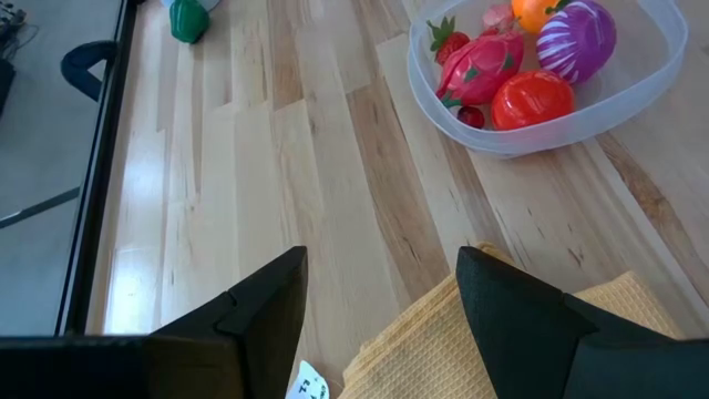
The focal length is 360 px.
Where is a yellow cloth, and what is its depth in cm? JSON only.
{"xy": [419, 361], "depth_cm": 21.4}
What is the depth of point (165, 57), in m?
0.532
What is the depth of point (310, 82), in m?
0.401
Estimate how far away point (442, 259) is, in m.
0.273
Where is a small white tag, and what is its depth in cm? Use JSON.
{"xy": [314, 382], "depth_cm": 26.5}
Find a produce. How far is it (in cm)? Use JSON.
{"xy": [577, 39], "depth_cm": 24.8}
